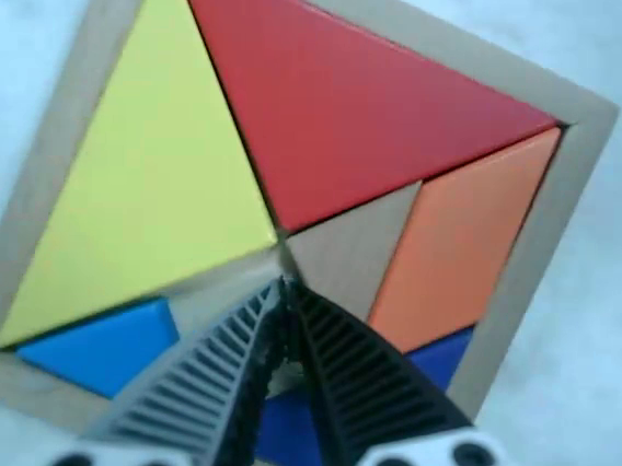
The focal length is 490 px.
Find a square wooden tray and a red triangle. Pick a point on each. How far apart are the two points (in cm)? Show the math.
Square wooden tray: pixel (80, 88), depth ≈ 12.0 cm
Red triangle: pixel (349, 98), depth ≈ 12.1 cm
Offset in the image plane ≈ 6.5 cm
Depth offset = 12.1 - 12.0 = 0.1 cm
Total distance = √(offset in the image plane² + depth offset²) = √(6.5² + 0.1²) = 6.5 cm
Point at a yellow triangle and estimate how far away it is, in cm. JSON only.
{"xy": [150, 174], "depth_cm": 12.2}
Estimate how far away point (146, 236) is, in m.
0.123
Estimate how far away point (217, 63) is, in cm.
12.0
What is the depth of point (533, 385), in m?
0.128
